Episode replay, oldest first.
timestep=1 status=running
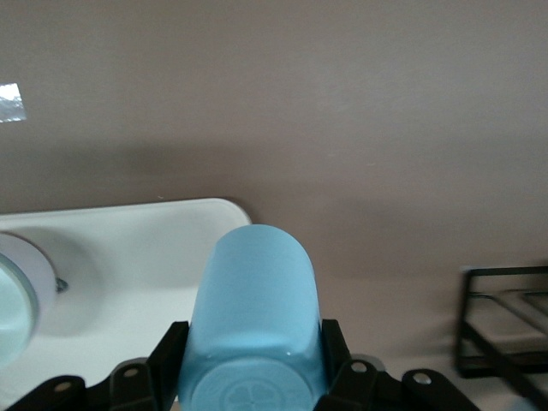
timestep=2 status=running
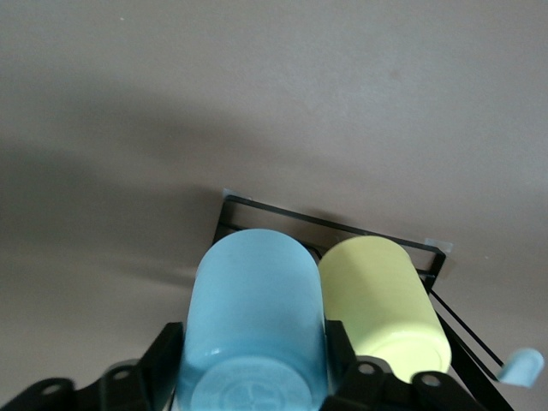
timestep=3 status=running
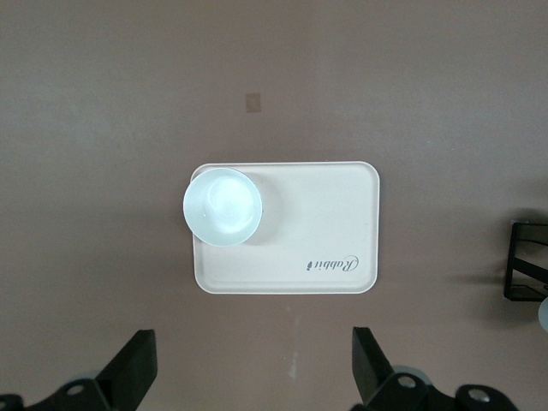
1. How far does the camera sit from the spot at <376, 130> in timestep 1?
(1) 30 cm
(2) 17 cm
(1) 30 cm
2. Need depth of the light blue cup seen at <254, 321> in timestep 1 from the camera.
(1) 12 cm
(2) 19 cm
(1) 12 cm
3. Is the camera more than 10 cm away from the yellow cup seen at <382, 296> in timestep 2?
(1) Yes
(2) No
(1) Yes
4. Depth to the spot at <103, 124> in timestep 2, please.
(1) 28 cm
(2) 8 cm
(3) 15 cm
(1) 28 cm
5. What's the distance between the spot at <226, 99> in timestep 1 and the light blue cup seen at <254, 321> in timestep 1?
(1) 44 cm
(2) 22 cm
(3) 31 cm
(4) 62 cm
(2) 22 cm
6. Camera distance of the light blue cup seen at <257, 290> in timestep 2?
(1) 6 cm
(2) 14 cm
(2) 14 cm
